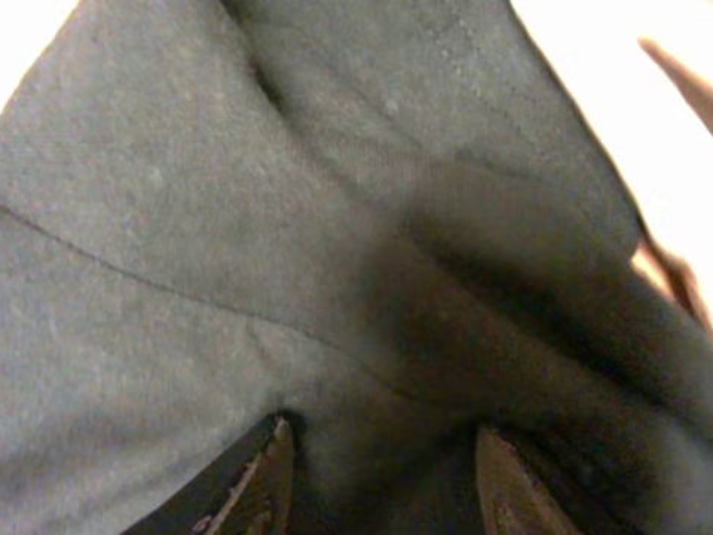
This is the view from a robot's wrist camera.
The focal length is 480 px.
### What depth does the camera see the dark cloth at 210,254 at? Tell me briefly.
The camera is 104 mm from the dark cloth at 210,254.

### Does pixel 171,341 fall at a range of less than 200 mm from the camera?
yes

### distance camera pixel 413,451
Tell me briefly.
The camera is 95 mm from pixel 413,451.

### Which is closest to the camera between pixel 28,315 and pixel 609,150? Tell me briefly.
The closer one is pixel 609,150.

